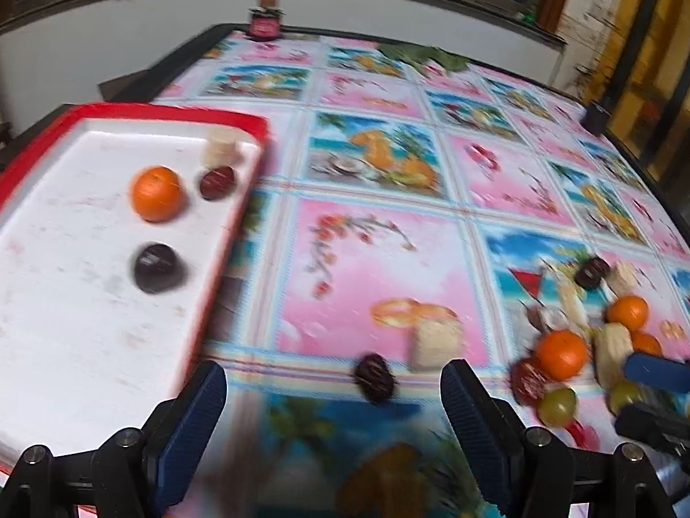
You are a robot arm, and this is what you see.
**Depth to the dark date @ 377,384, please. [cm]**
16.3 centimetres

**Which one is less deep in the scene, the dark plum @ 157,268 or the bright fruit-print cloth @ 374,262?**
The dark plum

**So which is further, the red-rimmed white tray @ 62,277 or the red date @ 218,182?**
The red date

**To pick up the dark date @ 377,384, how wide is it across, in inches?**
0.7 inches

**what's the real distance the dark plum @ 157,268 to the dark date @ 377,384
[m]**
0.128 metres

